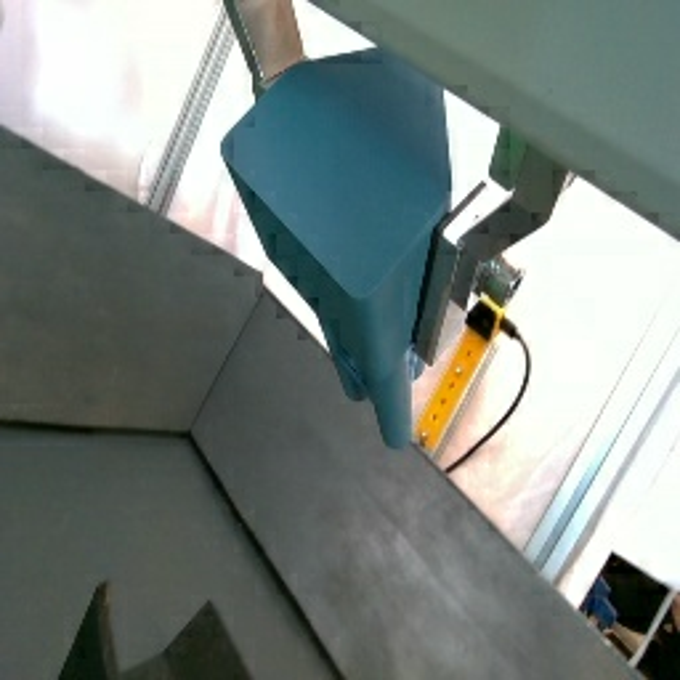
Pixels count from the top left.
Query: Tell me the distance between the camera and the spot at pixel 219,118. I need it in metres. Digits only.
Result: 0.946
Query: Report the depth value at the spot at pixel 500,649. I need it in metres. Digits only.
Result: 0.392
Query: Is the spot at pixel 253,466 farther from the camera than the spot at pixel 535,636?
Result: Yes
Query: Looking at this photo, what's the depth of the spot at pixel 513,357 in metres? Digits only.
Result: 0.574
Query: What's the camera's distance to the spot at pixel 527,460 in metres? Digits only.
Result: 0.538
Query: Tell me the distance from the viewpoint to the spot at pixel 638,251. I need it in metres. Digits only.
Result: 0.514
